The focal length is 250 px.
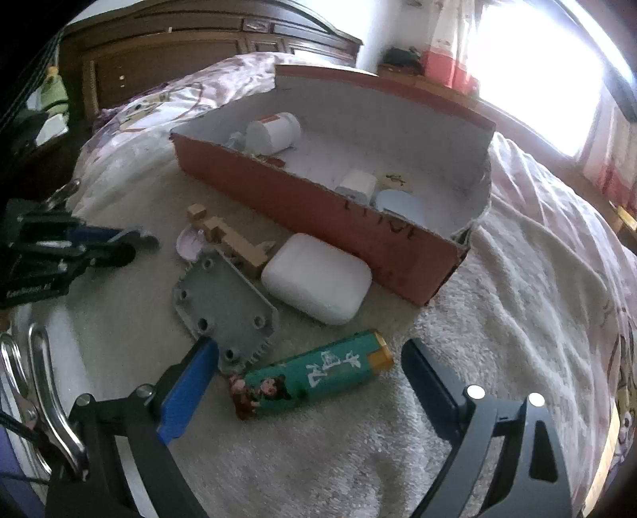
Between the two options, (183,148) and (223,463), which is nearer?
(223,463)

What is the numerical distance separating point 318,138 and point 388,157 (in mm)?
89

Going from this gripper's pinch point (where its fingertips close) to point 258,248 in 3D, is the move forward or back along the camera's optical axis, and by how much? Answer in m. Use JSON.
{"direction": "forward", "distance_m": 0.030}

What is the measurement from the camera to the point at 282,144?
0.715 ft

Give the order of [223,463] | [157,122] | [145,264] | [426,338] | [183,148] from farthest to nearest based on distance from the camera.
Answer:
[157,122], [183,148], [145,264], [426,338], [223,463]

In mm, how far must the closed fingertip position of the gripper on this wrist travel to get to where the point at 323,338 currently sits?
8

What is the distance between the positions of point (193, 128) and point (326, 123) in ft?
0.52

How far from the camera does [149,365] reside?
11.0 cm

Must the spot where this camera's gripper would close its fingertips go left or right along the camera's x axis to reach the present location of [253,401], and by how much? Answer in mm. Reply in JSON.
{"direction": "left", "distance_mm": 25}

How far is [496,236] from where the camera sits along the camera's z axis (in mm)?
176

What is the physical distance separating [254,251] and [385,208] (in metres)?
0.09

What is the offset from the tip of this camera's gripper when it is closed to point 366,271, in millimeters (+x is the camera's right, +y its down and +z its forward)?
(30, -37, 0)

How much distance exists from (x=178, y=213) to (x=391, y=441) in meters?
0.22

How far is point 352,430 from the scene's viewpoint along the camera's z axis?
3.79 inches

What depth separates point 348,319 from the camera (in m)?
0.12

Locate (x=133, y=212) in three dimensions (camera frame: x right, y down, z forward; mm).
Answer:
(-171, -59, 189)

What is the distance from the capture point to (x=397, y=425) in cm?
9.6

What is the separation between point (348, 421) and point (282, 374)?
39 mm

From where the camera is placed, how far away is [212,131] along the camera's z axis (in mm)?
235

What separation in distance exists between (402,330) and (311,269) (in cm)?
6.1

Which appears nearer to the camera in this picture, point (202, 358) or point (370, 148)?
point (202, 358)

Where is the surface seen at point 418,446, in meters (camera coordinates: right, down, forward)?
(0.054, 0.085, 0.088)

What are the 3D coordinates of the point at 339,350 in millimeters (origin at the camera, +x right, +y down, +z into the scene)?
(15, 36, 110)

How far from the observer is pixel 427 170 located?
8.83 inches

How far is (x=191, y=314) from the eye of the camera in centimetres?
12.6

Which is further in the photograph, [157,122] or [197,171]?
[157,122]

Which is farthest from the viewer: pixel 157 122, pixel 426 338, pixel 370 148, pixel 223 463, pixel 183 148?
pixel 157 122
